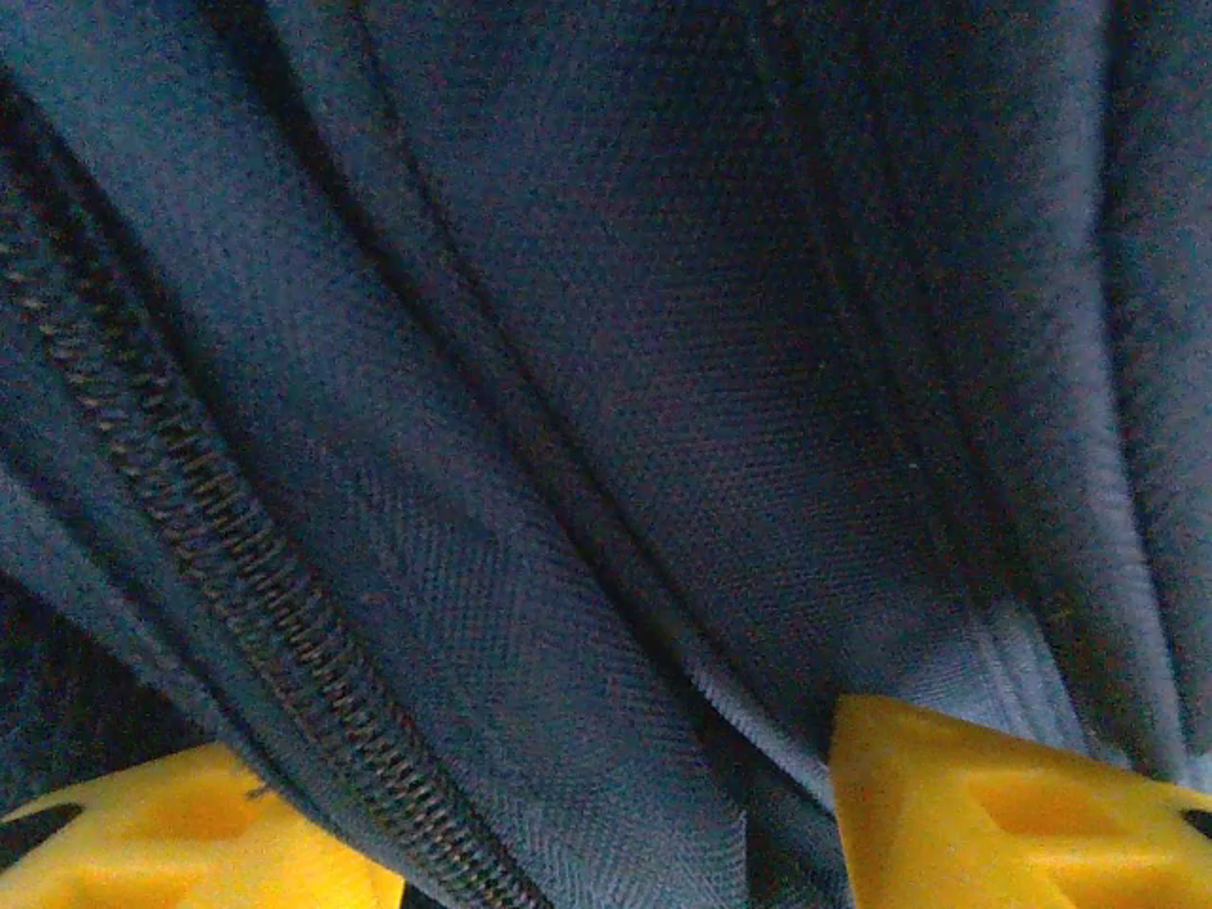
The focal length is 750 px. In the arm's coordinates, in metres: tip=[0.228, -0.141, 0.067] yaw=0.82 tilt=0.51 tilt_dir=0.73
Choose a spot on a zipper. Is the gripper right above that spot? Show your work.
Zipper: at (72, 292)
Spot straight below the gripper: (617, 730)
Error right in the picture ≈ -0.040 m
Error up in the picture ≈ 0.062 m
Picture right, in the arm's axes = (cos(yaw), sin(yaw)) = (cos(0.82), sin(0.82)) = (0.682, 0.731)
Picture up, in the arm's axes = (-sin(yaw), cos(yaw)) = (-0.731, 0.682)
Move = error right × picture right + error up × picture up = -0.040 × (0.682, 0.731) + 0.062 × (-0.731, 0.682) = (-0.073, 0.013) m
Goal = tip + move = (0.228, -0.141) + (-0.073, 0.013) = (0.155, -0.128) m
Distance to move = √((-0.073)² + 0.013²) = 0.074 m
Lined up (within 0.02 m)? 0.074 ≥ 0.02, so no
